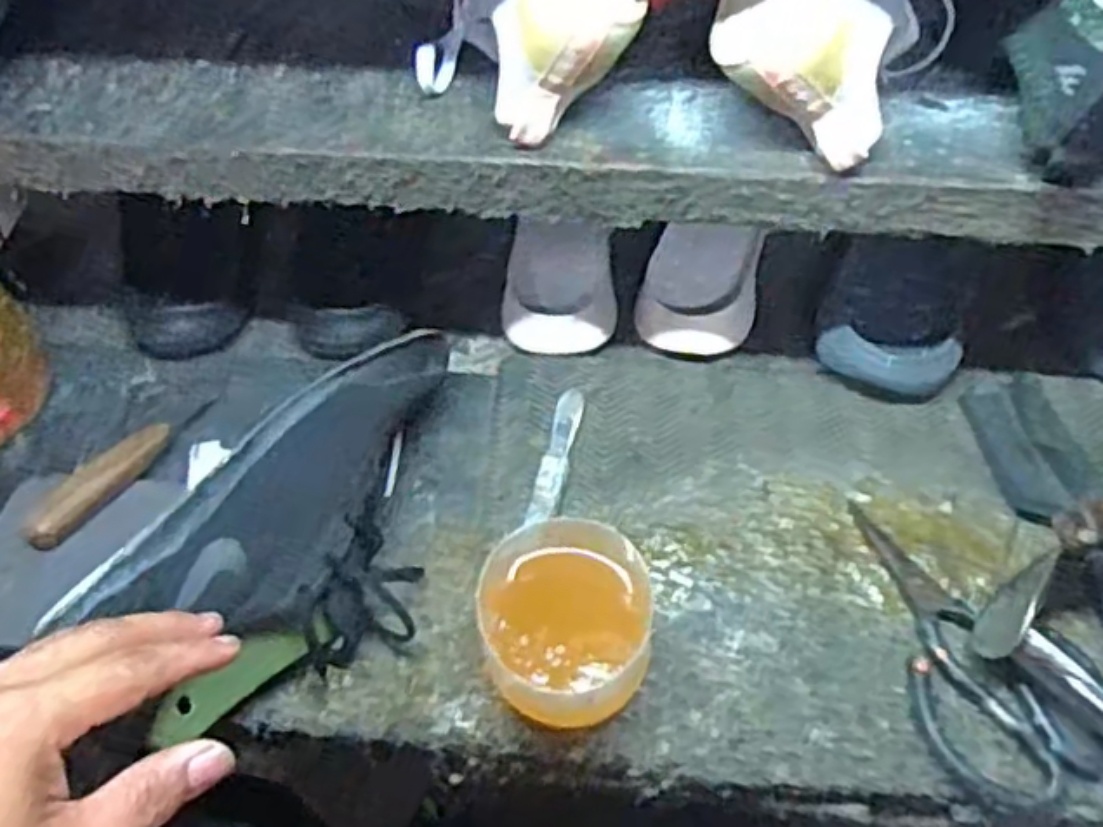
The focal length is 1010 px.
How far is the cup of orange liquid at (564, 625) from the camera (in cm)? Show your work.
Edges: (564, 518), (564, 733)
True span ≈ 11.3 cm
Span in the image = 733 - 518 = 215 px
Distance = focal length × true span / span in the image = 1010 × 11.3 / 215 = 53.1 cm
